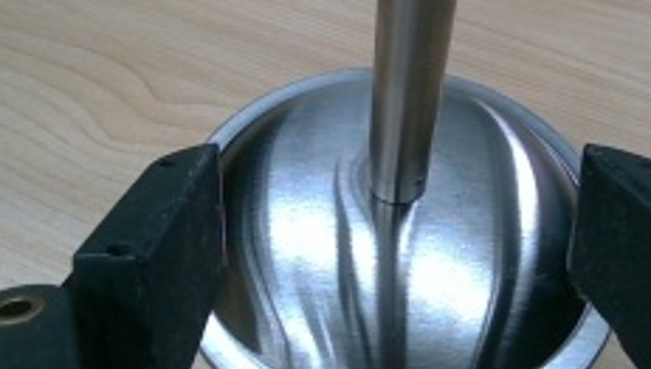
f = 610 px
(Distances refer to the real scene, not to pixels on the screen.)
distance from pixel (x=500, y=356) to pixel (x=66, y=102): 18.7 cm.
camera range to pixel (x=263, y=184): 20.7 cm.
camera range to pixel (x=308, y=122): 22.6 cm.
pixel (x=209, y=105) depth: 24.1 cm.
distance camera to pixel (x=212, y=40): 26.8 cm.
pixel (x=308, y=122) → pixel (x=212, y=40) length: 7.3 cm.
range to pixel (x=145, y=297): 6.9 cm.
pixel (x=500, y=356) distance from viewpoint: 16.9 cm.
